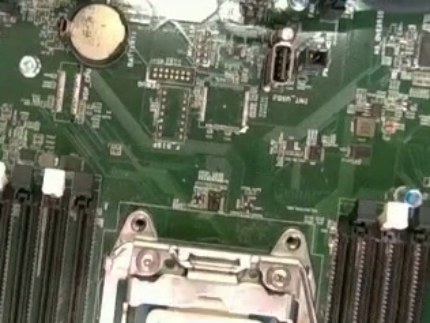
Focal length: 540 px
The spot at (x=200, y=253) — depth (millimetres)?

Estimated at 191 millimetres.

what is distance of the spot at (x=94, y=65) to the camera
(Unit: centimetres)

Somewhere near 19.3 centimetres.

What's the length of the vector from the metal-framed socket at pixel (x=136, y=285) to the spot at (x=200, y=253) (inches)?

Estimated: 1.0 inches.

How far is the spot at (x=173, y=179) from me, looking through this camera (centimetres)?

Close to 19.6 centimetres.

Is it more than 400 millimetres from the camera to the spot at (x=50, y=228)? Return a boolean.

false

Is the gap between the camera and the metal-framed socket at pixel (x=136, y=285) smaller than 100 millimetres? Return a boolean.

false

